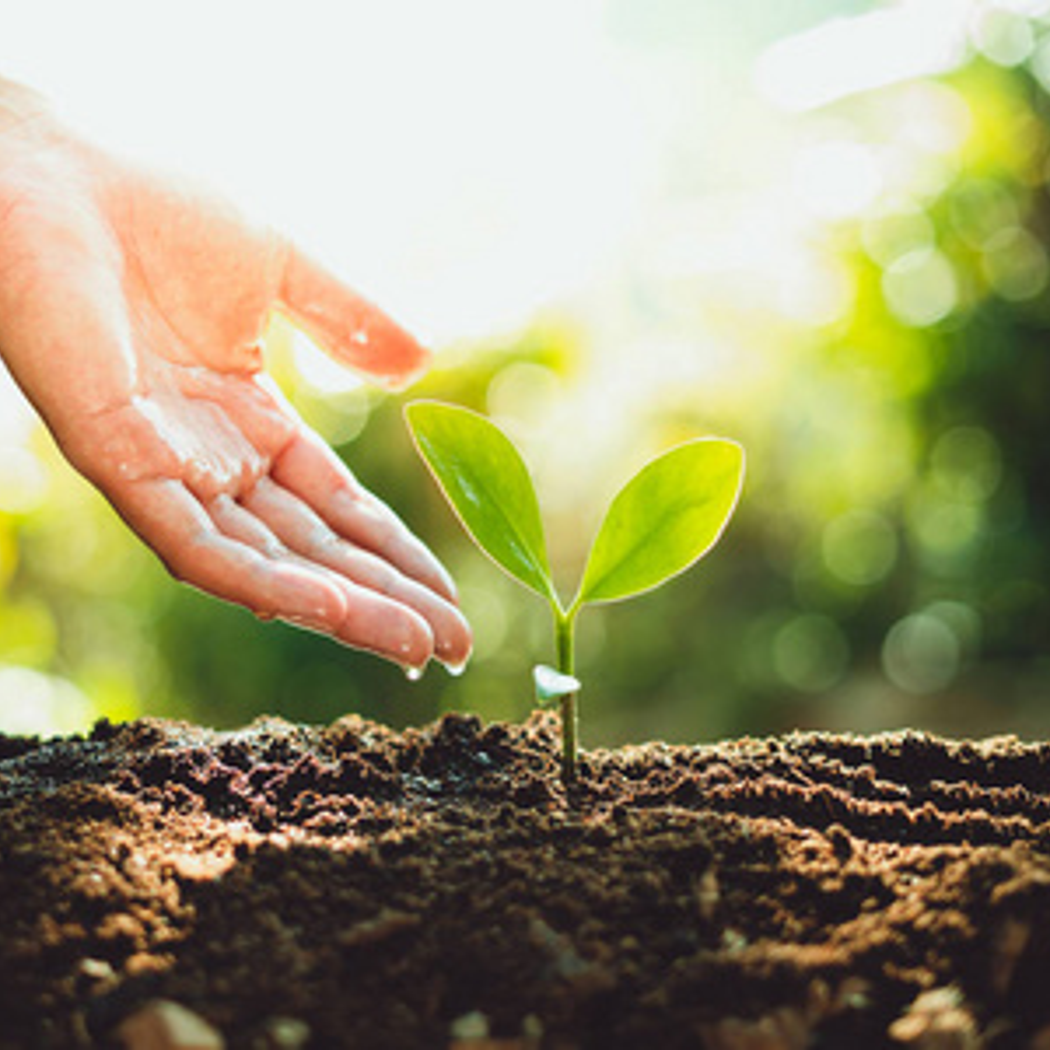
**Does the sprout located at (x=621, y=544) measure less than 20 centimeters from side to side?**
Yes.

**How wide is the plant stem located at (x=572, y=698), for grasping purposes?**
0.4 centimeters.

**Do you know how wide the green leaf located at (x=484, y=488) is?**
2.1 centimeters.

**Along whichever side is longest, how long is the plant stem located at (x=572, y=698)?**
4.4 centimeters.

